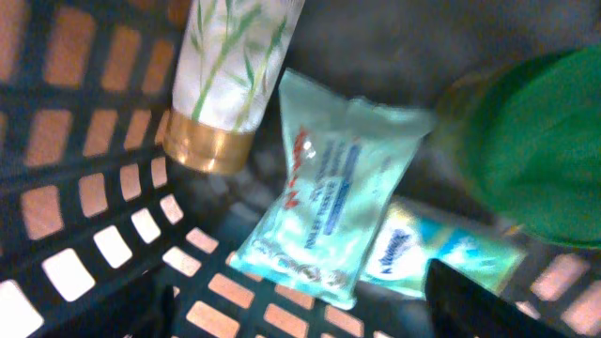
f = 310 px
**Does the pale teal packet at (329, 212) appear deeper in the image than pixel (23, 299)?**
Yep

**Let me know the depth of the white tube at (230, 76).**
About 0.144 metres

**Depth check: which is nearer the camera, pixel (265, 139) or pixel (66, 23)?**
Pixel (66, 23)

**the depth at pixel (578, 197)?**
About 0.098 metres

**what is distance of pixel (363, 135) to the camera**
About 0.159 metres

